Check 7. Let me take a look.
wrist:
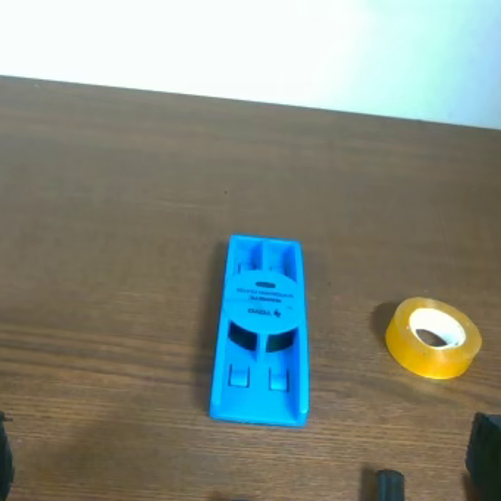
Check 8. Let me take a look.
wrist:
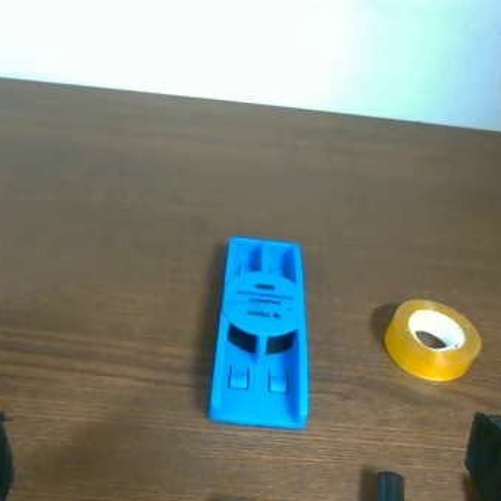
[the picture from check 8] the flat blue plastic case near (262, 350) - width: 53 mm
